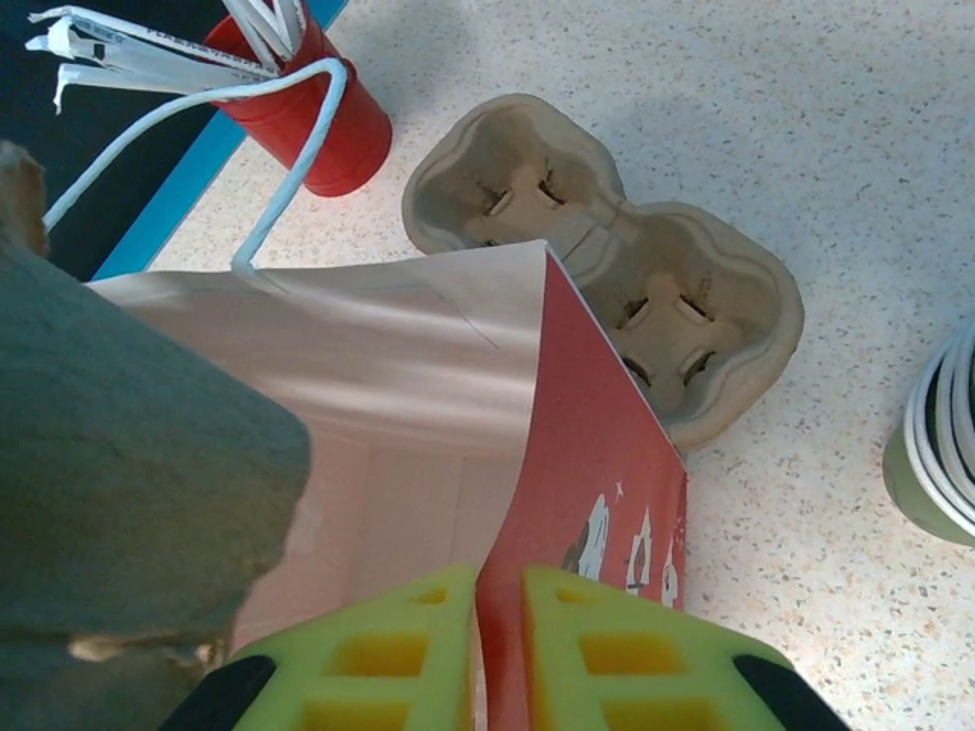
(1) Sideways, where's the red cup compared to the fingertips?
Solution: Left by 14.8 centimeters.
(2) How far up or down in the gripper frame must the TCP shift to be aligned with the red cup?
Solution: Up by 4.7 centimeters.
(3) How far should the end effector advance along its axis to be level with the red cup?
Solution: About 37.2 centimeters.
